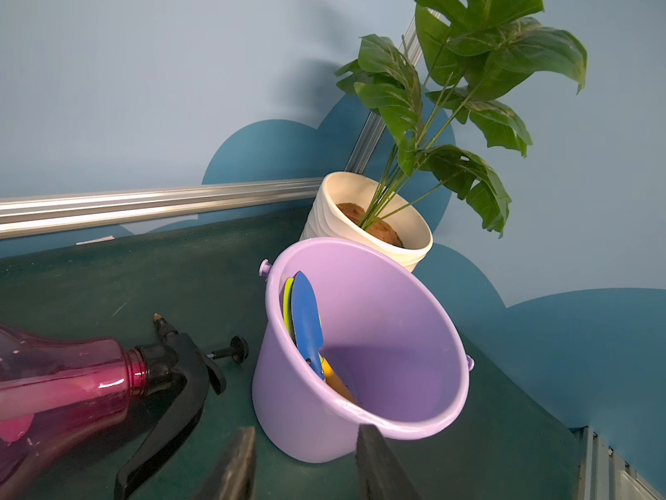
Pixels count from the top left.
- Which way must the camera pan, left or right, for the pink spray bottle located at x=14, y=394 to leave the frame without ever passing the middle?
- Right.
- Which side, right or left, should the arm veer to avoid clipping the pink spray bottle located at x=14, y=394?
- Right.
